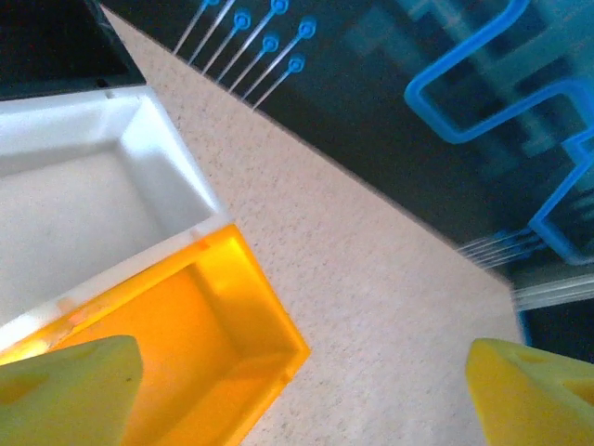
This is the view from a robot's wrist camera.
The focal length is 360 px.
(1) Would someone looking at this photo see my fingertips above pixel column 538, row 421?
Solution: Yes.
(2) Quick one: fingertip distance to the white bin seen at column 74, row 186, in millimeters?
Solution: Straight-line range from the fingertips to the white bin seen at column 74, row 186: 270 mm.
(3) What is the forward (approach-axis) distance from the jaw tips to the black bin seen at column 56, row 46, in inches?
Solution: In the pointing direction, the distance still to close between the jaws and the black bin seen at column 56, row 46 is 10.1 in.
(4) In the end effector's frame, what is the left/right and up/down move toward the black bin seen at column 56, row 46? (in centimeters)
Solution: The alignment correction needed for the black bin seen at column 56, row 46 in the tool frame is 20.4 cm left and 6.8 cm up.
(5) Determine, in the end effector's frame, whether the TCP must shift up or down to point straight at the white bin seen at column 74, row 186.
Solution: In the gripper's own frame, pointing straight at the white bin seen at column 74, row 186 requires the gripper to move down.
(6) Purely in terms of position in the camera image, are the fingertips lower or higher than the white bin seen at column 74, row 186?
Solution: In the camera image, the fingertips appear lower than the white bin seen at column 74, row 186.
